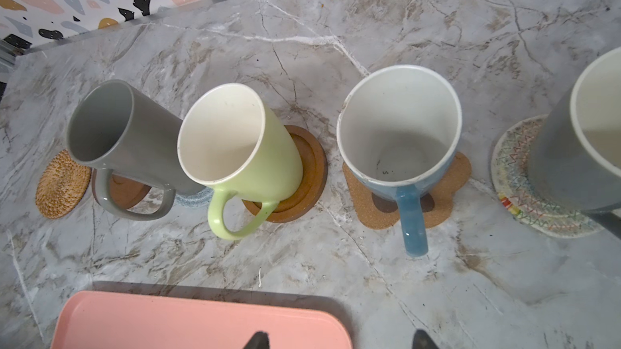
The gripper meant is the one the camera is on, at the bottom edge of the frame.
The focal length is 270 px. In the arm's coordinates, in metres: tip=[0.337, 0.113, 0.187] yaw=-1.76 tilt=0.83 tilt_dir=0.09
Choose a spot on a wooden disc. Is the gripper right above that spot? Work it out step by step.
Wooden disc: pixel (304, 198)
Going straight down, the gripper lands at: (389, 308)
Offset right in the image ≈ -0.083 m
Offset up in the image ≈ 0.103 m
Image right, in the arm's axes = (cos(yaw), sin(yaw)) = (cos(-1.76), sin(-1.76)) = (-0.188, -0.982)
Image up, in the arm's axes = (-sin(yaw), cos(yaw)) = (0.982, -0.188)
Move = offset right · image right + offset up · image up = -0.083 · (-0.188, -0.982) + 0.103 · (0.982, -0.188) = (0.117, 0.062) m
Goal = tip + move = (0.337, 0.113) + (0.117, 0.062) = (0.454, 0.175) m
Distance to move = √(0.117² + 0.062²) = 0.132 m
Lined up (within 0.02 m)? 0.132 ≥ 0.02, so no
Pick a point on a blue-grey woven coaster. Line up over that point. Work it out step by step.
Blue-grey woven coaster: pixel (198, 200)
Going straight down, the gripper lands at: (389, 308)
Offset right in the image ≈ -0.227 m
Offset up in the image ≈ 0.114 m
Image right, in the arm's axes = (cos(yaw), sin(yaw)) = (cos(-1.76), sin(-1.76)) = (-0.188, -0.982)
Image up, in the arm's axes = (-sin(yaw), cos(yaw)) = (0.982, -0.188)
Move = offset right · image right + offset up · image up = -0.227 · (-0.188, -0.982) + 0.114 · (0.982, -0.188) = (0.155, 0.201) m
Goal = tip + move = (0.337, 0.113) + (0.155, 0.201) = (0.492, 0.314) m
Distance to move = √(0.155² + 0.201²) = 0.254 m
Lined up to begin with (within 0.02 m)? 0.254 ≥ 0.02, so no
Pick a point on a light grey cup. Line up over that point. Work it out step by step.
Light grey cup: pixel (142, 157)
Going straight down, the gripper lands at: (389, 308)
Offset right in the image ≈ -0.210 m
Offset up in the image ≈ 0.127 m
Image right, in the arm's axes = (cos(yaw), sin(yaw)) = (cos(-1.76), sin(-1.76)) = (-0.188, -0.982)
Image up, in the arm's axes = (-sin(yaw), cos(yaw)) = (0.982, -0.188)
Move = offset right · image right + offset up · image up = -0.210 · (-0.188, -0.982) + 0.127 · (0.982, -0.188) = (0.164, 0.182) m
Goal = tip + move = (0.337, 0.113) + (0.164, 0.182) = (0.501, 0.295) m
Distance to move = √(0.164² + 0.182²) = 0.245 m
Lined up to begin with (within 0.02 m)? 0.245 ≥ 0.02, so no
